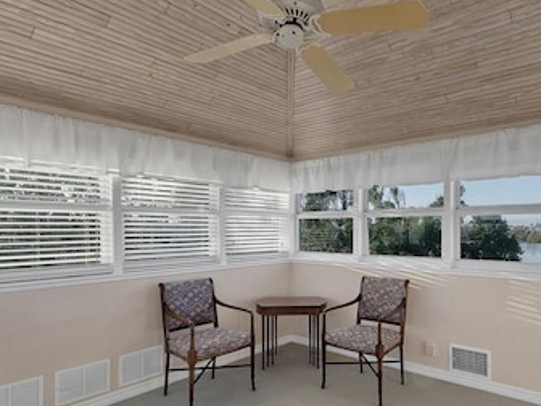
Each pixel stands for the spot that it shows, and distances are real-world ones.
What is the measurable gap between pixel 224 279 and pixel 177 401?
4.17 feet

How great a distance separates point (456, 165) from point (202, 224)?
8.44 feet

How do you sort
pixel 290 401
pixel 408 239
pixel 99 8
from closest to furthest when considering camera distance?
pixel 99 8, pixel 290 401, pixel 408 239

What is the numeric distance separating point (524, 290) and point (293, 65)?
273 centimetres

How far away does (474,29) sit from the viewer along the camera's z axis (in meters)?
2.67

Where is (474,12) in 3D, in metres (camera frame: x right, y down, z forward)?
(1.30, -1.20, 2.57)

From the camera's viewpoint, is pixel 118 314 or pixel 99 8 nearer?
pixel 99 8

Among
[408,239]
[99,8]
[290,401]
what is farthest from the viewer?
[408,239]

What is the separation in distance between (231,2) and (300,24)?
1264mm

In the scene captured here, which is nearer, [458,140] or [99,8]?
[99,8]

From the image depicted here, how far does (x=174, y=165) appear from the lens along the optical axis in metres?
4.01

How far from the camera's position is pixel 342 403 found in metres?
3.24

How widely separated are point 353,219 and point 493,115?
6.17 feet

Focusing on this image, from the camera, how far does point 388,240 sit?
437cm

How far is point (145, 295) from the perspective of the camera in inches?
151

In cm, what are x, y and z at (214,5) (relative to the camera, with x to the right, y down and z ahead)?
(-32, -128, 293)

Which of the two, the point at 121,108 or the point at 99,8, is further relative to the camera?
the point at 121,108

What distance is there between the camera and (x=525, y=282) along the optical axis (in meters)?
3.16

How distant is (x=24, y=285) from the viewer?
3.25 meters

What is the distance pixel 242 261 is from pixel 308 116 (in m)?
1.72

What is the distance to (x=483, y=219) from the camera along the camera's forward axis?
361cm

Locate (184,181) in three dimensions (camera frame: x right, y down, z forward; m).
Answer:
(-0.78, -0.19, 4.28)

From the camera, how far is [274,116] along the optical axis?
4282 millimetres
